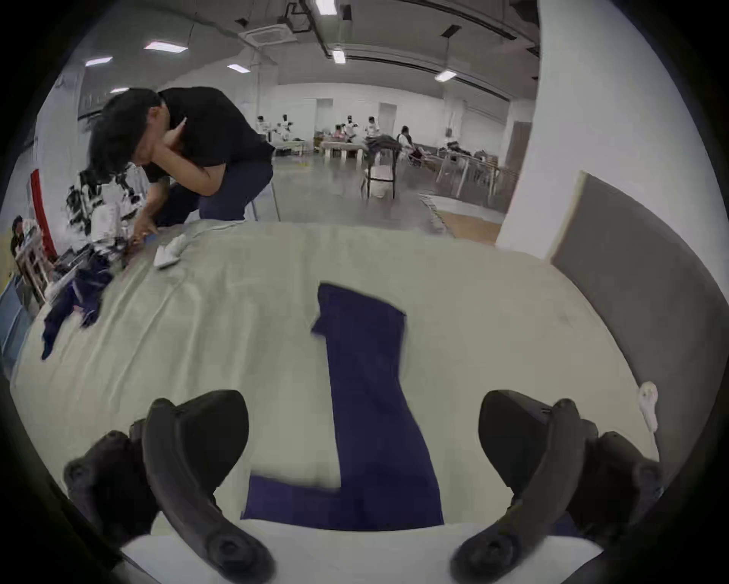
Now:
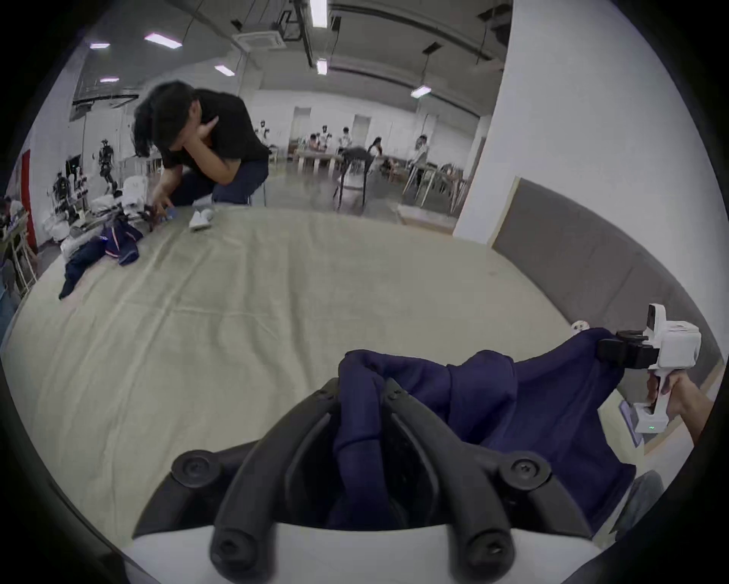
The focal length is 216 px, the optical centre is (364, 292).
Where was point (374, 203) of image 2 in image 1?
[405, 195]
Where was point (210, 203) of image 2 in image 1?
[196, 222]
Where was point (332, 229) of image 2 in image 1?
[337, 261]
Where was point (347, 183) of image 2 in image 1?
[375, 175]
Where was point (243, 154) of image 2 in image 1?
[227, 158]
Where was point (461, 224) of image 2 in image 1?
[510, 226]
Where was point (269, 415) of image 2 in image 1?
out of view
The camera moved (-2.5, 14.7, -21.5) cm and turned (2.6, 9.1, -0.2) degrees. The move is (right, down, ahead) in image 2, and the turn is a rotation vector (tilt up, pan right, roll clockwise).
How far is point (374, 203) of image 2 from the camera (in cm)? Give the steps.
Same point in image 1: (405, 195)
Lens distortion: too large to triangulate
Estimated depth ≈ 315.9 cm
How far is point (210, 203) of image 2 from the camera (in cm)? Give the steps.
Same point in image 1: (196, 222)
Lens distortion: too large to triangulate
Estimated depth ≈ 65.9 cm
